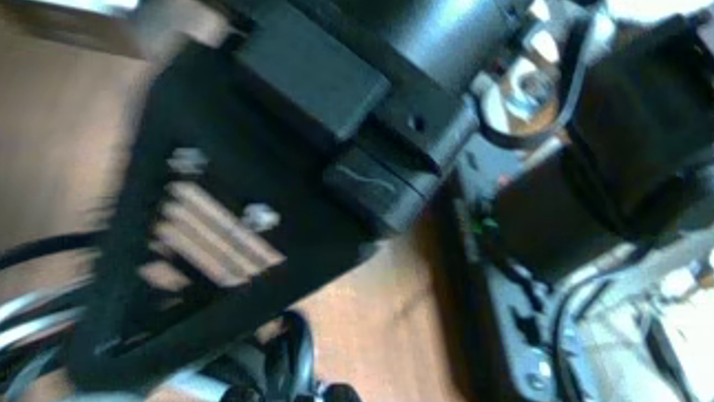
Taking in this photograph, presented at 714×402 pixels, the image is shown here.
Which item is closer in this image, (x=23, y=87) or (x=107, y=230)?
(x=107, y=230)

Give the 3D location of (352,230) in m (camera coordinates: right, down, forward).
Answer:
(-0.001, 0.006, 0.143)

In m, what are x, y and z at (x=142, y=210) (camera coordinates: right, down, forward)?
(-0.046, 0.002, 0.149)

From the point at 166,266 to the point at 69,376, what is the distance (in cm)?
3.1

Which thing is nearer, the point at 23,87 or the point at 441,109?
the point at 441,109

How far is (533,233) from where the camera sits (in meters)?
0.386

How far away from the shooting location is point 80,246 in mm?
250

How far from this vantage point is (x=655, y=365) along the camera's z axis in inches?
95.44

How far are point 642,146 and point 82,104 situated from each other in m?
0.247

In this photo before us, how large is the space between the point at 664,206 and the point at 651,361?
2.289 metres

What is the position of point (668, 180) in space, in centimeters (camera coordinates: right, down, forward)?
(13.7, -1.0, 33.1)

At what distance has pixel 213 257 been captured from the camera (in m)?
0.149

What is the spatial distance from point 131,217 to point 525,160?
0.354 meters

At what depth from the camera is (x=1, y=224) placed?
0.247m

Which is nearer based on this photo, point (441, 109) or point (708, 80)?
point (441, 109)

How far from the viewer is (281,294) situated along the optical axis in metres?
0.148

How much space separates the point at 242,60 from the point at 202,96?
16 mm

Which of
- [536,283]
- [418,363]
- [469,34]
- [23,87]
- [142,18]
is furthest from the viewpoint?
[536,283]

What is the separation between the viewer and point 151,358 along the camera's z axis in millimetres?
150

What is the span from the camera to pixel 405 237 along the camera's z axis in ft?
1.350

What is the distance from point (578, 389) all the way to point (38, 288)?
0.262m

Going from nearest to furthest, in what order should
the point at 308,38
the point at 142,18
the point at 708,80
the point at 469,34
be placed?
1. the point at 308,38
2. the point at 469,34
3. the point at 142,18
4. the point at 708,80

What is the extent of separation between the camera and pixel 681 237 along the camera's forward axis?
36.0 cm
